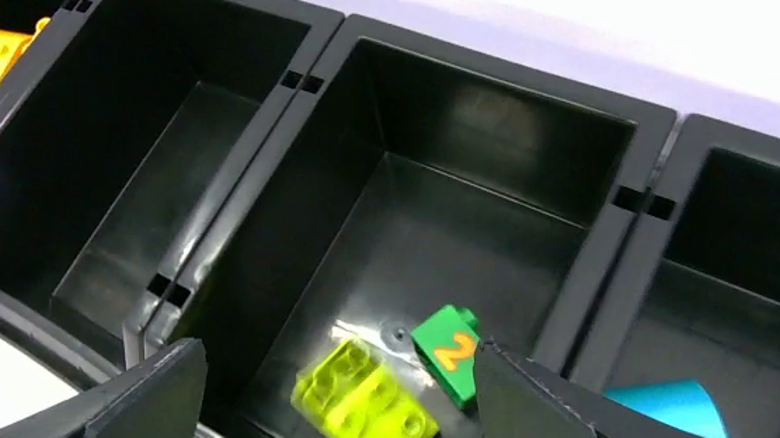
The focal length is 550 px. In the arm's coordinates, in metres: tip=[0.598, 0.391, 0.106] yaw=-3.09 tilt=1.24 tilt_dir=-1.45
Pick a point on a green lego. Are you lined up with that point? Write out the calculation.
Green lego: pixel (445, 339)
Spot straight below the gripper: (373, 394)
Gap right in the image: about 0.028 m
Gap up in the image: about 0.017 m
Image right, in the arm's axes = (cos(yaw), sin(yaw)) = (cos(-3.09), sin(-3.09)) = (-0.999, -0.052)
Image up, in the arm's axes = (-sin(yaw), cos(yaw)) = (0.052, -0.999)
Move = gap right * image right + gap up * image up = 0.028 * (-0.999, -0.052) + 0.017 * (0.052, -0.999) = (-0.027, -0.018) m
Target = tip + move = (0.598, 0.391) + (-0.027, -0.018) = (0.571, 0.373) m
Length of the move = sqrt((-0.027)^2 + (-0.018)^2) = 0.032 m
Lined up (within 0.02 m)? 0.032 >= 0.02, so no
